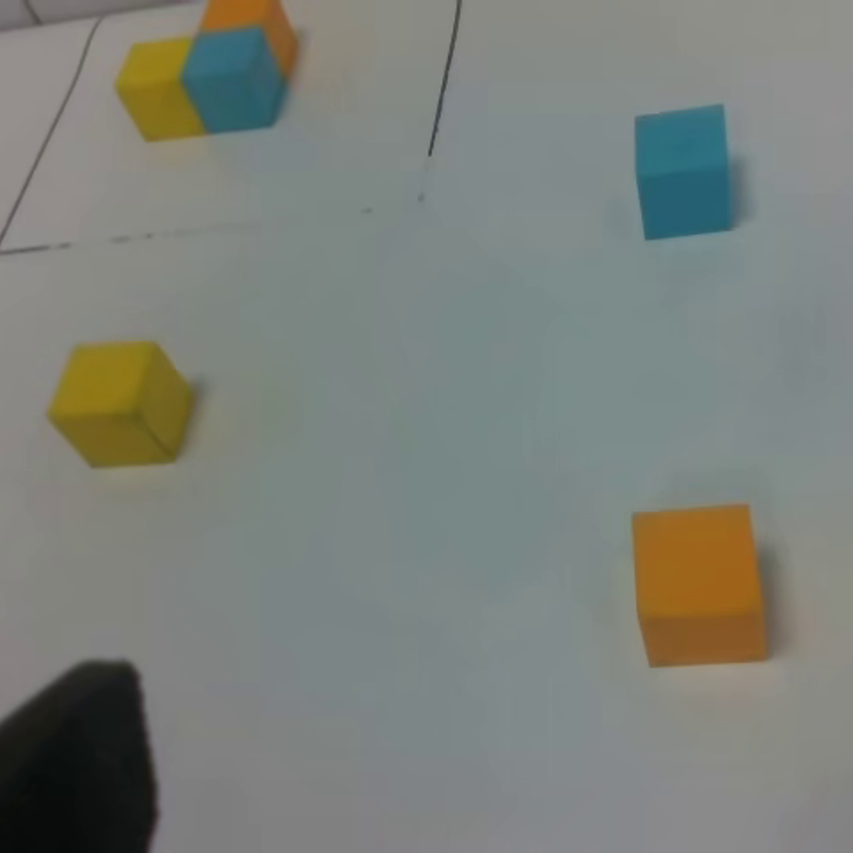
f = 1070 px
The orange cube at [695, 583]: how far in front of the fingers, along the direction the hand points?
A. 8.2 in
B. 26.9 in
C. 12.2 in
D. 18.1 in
A
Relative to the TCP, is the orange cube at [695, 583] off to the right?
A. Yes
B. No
A
